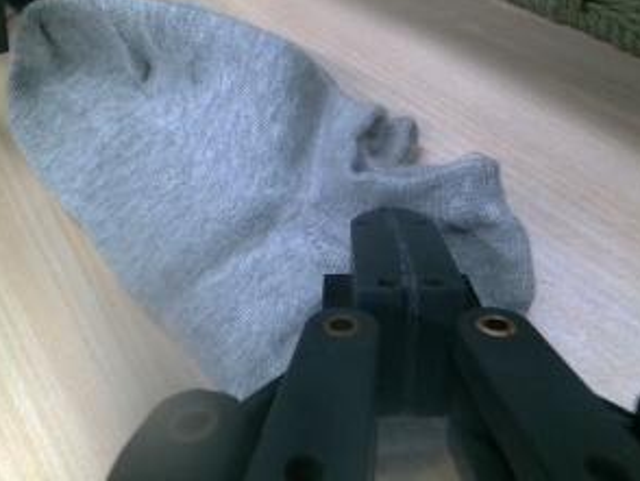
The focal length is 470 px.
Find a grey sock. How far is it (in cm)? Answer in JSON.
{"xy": [212, 159], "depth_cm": 12.6}
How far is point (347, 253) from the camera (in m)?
0.104
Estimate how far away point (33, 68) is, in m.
0.139
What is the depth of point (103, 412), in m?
0.121
